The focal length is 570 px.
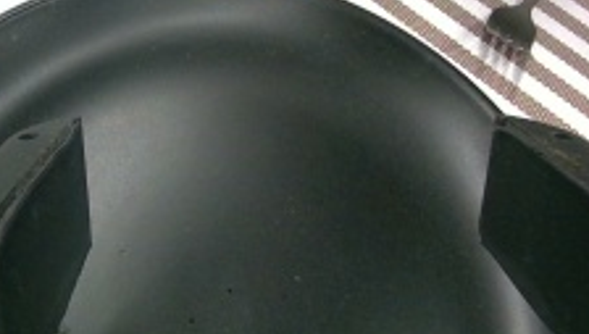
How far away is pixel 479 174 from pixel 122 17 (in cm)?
13.0

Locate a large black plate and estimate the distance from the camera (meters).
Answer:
[264, 103], 0.195 meters

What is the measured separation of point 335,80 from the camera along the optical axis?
202 mm

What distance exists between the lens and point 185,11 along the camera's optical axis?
0.189m

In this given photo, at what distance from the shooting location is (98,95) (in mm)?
175

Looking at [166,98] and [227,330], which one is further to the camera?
[166,98]

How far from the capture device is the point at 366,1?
10.23 inches

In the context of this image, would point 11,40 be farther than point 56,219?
Yes

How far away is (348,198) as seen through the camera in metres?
0.190

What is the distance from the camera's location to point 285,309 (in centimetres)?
16.9

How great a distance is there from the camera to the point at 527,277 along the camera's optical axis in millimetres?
93

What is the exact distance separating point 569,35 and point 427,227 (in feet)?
0.524

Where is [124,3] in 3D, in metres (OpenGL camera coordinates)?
(-0.056, 0.054, -0.180)

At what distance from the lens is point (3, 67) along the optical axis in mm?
159

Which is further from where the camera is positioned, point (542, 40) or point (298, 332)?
point (542, 40)

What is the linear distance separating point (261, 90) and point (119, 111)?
0.160 ft

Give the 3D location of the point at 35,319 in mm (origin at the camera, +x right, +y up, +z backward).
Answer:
(-35, -21, -75)

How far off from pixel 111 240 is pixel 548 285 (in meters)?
0.115
